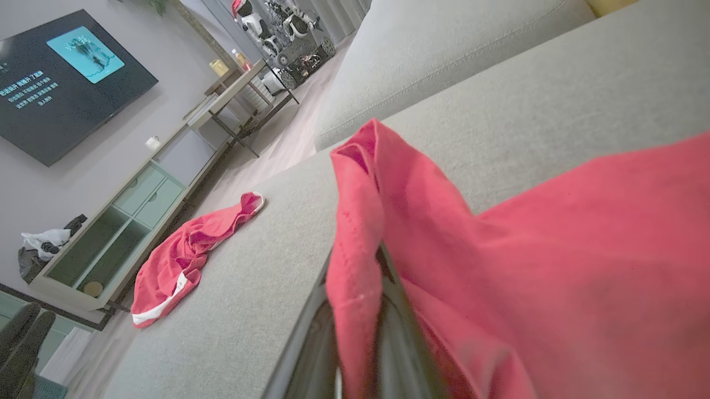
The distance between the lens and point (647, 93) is 6.3in.
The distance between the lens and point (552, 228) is 5.1in.
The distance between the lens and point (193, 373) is 10.7in.
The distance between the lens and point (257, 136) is 105.2in.
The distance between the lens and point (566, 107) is 7.5in.
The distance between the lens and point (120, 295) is 72.2in.
